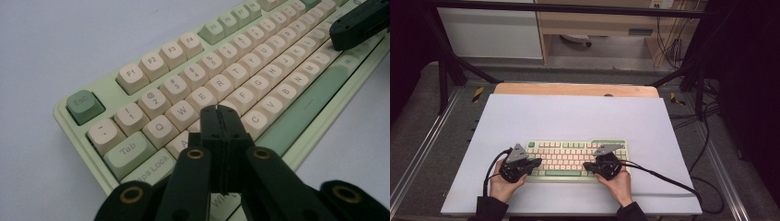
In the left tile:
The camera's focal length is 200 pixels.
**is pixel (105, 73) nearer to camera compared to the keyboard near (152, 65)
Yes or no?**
no

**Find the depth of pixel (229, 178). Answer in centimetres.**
Roughly 7.6 cm.

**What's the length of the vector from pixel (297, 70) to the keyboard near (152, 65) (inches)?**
Roughly 4.8 in in a straight line.

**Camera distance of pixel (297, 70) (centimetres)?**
It's about 16.9 cm away.

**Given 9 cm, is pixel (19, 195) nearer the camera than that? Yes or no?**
no

